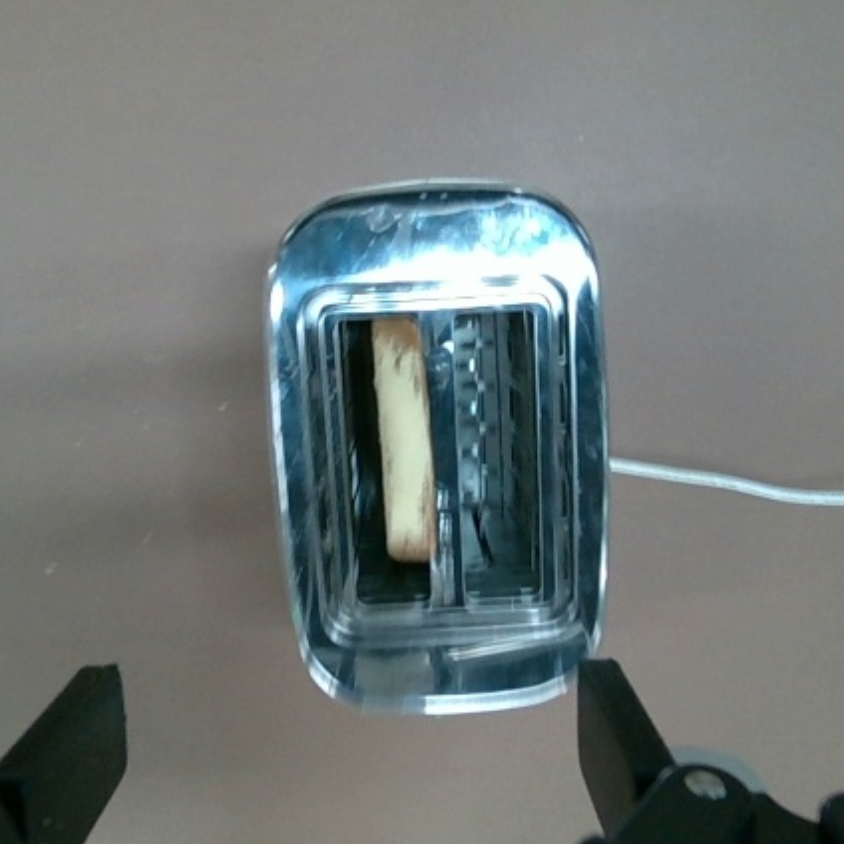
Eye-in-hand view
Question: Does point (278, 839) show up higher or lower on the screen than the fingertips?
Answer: Point (278, 839) is lower in the picture.

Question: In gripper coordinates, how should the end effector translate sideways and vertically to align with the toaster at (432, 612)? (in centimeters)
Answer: To center the toaster at (432, 612) on the tool axis, the gripper moves 2.7cm to the right and 6.7cm down.

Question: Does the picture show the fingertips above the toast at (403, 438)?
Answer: No.

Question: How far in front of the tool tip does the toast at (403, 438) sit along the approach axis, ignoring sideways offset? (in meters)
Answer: The toast at (403, 438) lies ahead of the gripper tips, along the gripper axis, by 0.188m.

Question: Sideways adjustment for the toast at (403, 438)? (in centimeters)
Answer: Compared with the fingertips, the toast at (403, 438) sits off to the side by 1.3cm to the right.

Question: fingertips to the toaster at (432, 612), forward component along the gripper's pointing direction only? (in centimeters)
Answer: The gripper's remaining advance to be level with the toaster at (432, 612) is 19.6cm.

